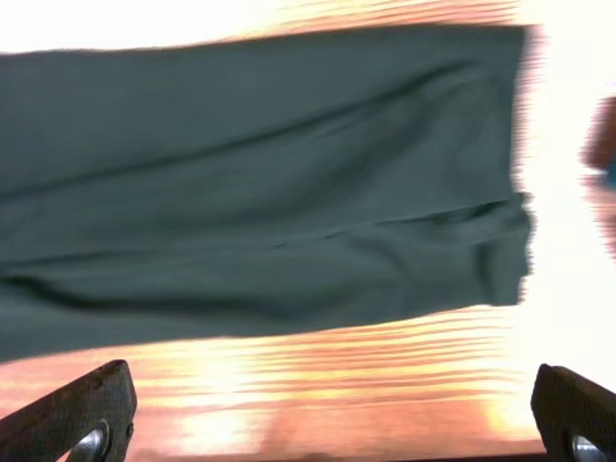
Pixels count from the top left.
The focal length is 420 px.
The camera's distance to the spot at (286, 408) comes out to 36.0 cm.
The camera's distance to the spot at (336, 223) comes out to 23.4 cm.
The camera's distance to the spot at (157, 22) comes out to 21.9 cm.
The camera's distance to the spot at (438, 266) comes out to 26.0 cm.
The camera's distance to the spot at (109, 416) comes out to 8.8 cm.
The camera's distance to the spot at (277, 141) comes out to 23.0 cm.
